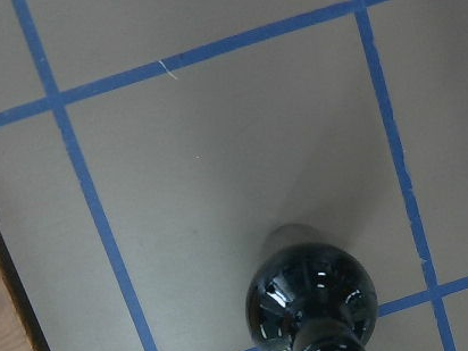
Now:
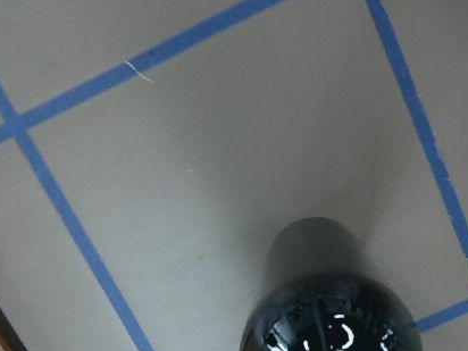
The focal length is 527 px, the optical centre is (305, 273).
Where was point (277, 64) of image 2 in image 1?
[280, 79]
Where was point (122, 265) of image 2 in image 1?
[126, 230]
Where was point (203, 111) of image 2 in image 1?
[215, 109]
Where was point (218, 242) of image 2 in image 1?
[212, 220]
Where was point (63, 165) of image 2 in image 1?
[89, 138]
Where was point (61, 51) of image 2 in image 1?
[104, 45]
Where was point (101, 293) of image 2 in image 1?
[104, 253]
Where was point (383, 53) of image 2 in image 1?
[366, 83]
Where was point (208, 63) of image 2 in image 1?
[224, 71]
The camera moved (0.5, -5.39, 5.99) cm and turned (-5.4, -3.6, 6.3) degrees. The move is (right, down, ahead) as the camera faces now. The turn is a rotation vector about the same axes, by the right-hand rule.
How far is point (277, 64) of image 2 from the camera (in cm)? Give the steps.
Match in image 1: (280, 79)
Lens distortion: small
Without the rotation = (280, 79) rotated by (5.4, 3.6, -6.3) degrees = (288, 23)
Parallax in y = 23 - 64 = -41 px
Pixels from centre = 23 - 273 = -250 px
Depth = (focal length × move down - pixels from centre × move ahead) / parallax = (527 × (-5.39) - (-250) × 5.99) / (-41) = (-2840.53 - (-1497.5)) / (-41) = -1343.03 / (-41) = 32.8 cm
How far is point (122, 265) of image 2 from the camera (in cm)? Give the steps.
Match in image 1: (126, 230)
Lens distortion: small
Without the rotation = (126, 230) rotated by (5.4, 3.6, -6.3) degrees = (154, 199)
Parallax in y = 199 - 265 = -66 px
Pixels from centre = 199 - 273 = -74 px
Depth = (focal length × move down - pixels from centre × move ahead) / parallax = (527 × (-5.39) - (-74) × 5.99) / (-66) = (-2840.53 - (-443.26)) / (-66) = -2397.27 / (-66) = 36.3 cm
